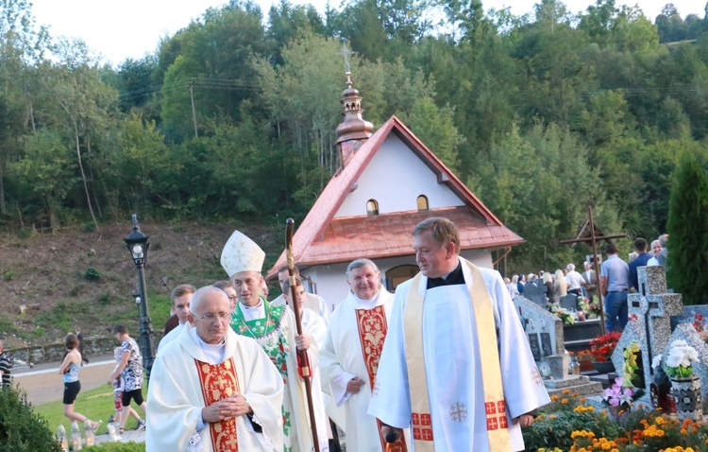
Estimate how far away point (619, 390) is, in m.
8.875
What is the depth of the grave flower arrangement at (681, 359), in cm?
817.2
